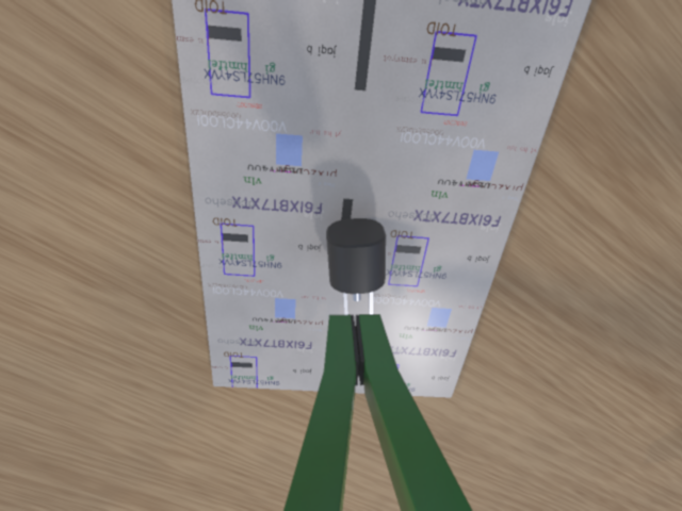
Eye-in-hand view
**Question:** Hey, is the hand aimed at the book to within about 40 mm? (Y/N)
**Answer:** N

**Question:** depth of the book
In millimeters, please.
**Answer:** ~167 mm

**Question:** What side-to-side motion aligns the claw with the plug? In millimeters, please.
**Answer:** right 3 mm

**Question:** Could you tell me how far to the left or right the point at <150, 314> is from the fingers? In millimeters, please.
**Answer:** left 119 mm

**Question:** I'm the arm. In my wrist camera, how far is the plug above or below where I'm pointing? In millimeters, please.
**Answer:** up 13 mm

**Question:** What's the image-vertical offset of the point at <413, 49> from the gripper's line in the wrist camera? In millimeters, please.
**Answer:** up 93 mm

